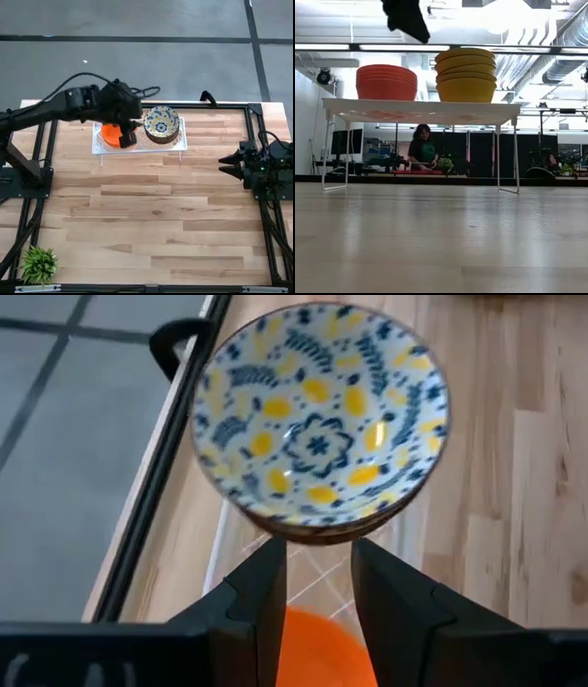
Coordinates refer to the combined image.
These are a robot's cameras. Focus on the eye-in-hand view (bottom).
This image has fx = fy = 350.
Aiming the end effector at the top floral bowl at [319, 425] requires, in the camera image, a move up.
The remaining forward travel before the fingers are even with the top floral bowl at [319, 425] is 10.9 cm.
